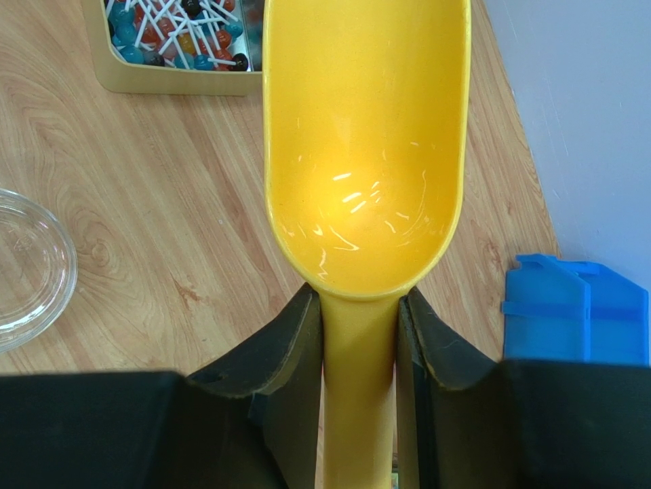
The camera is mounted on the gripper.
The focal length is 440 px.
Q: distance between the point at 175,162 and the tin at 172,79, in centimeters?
Approximately 5.8cm.

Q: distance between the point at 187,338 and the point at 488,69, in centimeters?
Approximately 48.7cm.

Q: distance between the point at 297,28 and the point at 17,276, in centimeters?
Approximately 25.0cm.

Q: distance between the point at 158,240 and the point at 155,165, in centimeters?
Approximately 5.4cm.

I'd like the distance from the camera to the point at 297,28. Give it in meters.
About 0.119m from the camera.

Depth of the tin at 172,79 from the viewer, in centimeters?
It's about 31.4cm away.

